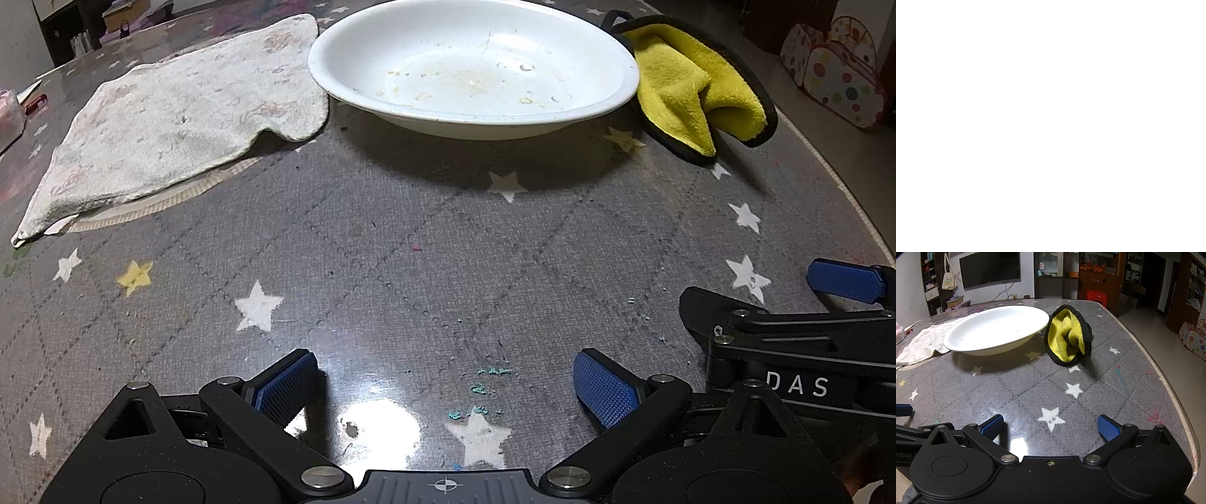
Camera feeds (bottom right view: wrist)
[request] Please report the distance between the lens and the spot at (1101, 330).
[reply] 33.8 cm
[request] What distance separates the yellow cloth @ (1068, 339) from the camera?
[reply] 22.3 cm
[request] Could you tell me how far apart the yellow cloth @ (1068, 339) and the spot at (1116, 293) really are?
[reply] 248.3 cm
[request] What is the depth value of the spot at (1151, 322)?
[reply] 258.8 cm
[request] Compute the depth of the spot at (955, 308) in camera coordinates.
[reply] 175.6 cm
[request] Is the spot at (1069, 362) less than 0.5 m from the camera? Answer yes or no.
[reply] yes
